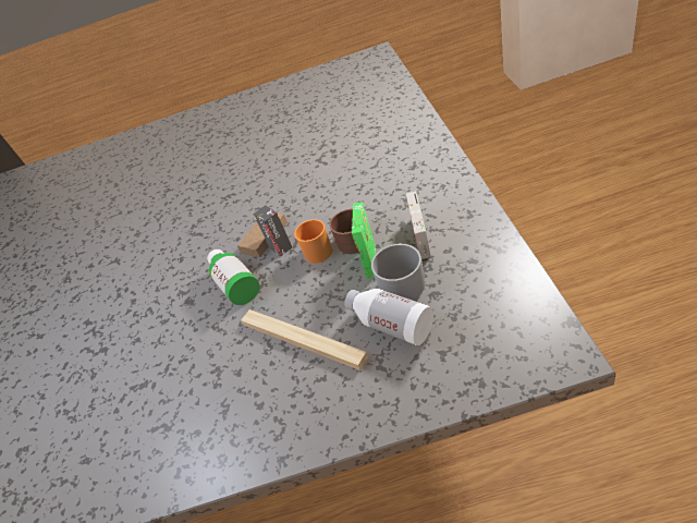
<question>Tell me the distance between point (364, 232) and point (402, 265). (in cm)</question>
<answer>8.7</answer>
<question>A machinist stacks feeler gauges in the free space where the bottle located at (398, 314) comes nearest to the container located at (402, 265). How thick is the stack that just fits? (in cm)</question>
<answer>0.7</answer>
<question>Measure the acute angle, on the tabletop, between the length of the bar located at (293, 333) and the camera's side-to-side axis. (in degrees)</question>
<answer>31</answer>
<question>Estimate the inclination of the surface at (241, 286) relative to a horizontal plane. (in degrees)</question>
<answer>89</answer>
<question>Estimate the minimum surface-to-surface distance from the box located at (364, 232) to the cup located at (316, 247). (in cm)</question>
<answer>6.0</answer>
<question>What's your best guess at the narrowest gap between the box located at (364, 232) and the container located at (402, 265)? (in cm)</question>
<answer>1.1</answer>
